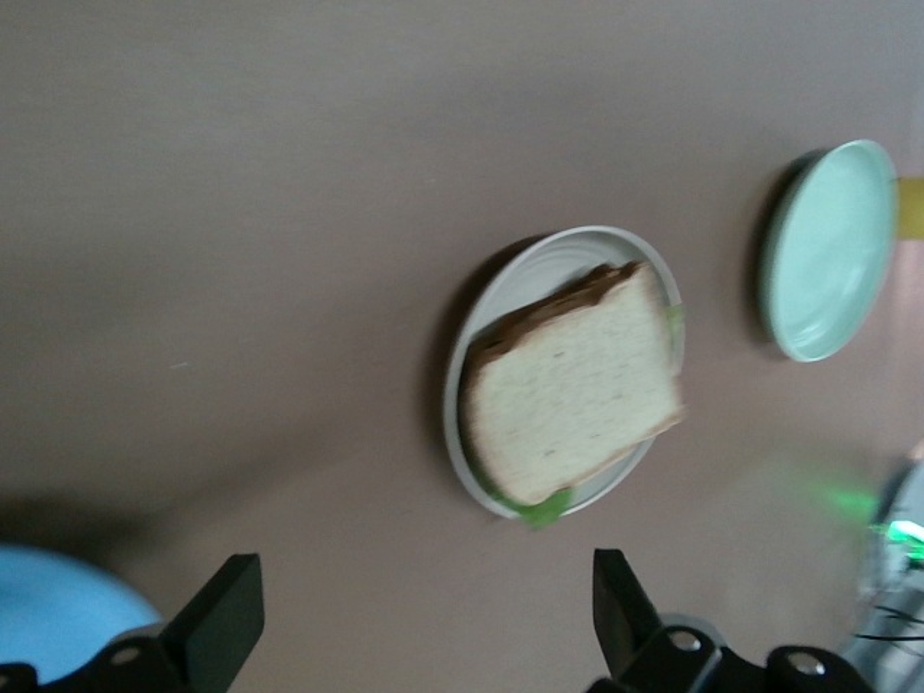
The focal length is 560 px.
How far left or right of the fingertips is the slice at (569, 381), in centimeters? Compared with the fingertips, the slice at (569, 381) sits off to the side by 7.7 centimeters to the right.
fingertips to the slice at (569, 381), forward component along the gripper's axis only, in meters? Moving straight along its axis, the tool tip reaches the level of the slice at (569, 381) after 0.201 meters.
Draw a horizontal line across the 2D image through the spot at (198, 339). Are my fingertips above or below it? The fingertips appear below the spot at (198, 339) in the 2D image.
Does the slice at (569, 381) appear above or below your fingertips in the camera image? In the camera image, the slice at (569, 381) is above the fingertips.
